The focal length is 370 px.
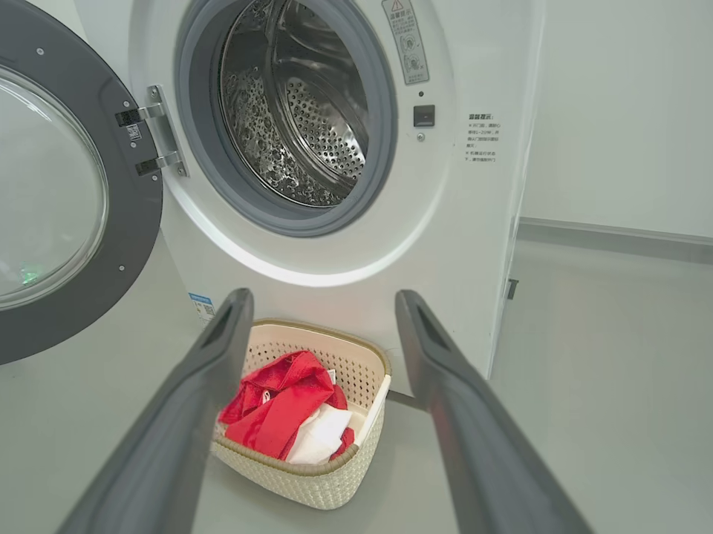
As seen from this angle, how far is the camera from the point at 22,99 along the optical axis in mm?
354

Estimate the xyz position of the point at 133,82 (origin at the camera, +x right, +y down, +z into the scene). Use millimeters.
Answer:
(-322, -268, 495)

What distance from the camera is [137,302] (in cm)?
94.4

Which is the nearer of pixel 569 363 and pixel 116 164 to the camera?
pixel 116 164

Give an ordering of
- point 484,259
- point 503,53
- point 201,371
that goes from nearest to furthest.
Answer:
point 201,371, point 503,53, point 484,259

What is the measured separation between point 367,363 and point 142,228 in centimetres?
39.9

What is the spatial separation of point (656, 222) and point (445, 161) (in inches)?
29.54

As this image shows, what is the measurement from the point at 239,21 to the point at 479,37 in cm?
32.1

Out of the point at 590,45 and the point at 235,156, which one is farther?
the point at 590,45

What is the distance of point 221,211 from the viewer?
570 millimetres

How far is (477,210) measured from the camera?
1.311 feet

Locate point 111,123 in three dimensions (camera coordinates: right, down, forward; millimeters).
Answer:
(-330, -196, 456)

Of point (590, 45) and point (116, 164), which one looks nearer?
point (116, 164)

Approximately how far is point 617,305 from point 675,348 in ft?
0.452

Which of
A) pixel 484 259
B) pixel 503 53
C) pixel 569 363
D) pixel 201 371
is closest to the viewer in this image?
pixel 201 371

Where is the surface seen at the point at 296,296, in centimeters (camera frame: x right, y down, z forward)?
(-9.9, 4.6, 57.1)

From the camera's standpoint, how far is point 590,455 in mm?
534

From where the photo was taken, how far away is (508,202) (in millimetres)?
386

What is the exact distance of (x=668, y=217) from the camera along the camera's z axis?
87.0cm

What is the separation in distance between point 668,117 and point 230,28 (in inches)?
32.94

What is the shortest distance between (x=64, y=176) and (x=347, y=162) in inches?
14.66

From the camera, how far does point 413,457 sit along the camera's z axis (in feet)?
1.769

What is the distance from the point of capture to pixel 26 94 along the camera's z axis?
1.171 ft
